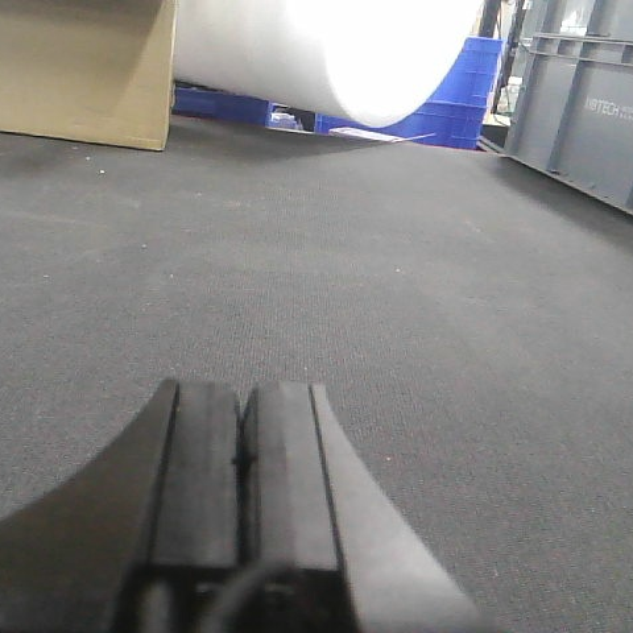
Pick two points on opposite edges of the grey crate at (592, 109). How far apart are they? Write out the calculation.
Physical span ≈ 23.3 cm
Edge pixels: (585, 190), (599, 38)
Span in pixels = √((599 - 585)² + (190 - 38)²) = 153 px
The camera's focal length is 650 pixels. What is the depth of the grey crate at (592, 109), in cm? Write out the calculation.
Depth = focal length × physical span / span in pixels = 650 × 23.3 / 153 = 99.0 cm
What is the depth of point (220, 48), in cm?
112.1
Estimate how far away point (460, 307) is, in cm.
55.0
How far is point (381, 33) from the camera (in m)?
1.064
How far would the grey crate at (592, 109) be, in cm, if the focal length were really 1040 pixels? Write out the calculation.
Depth = focal length × physical span / span in pixels = 1040 × 23.3 / 153 = 158.4 cm
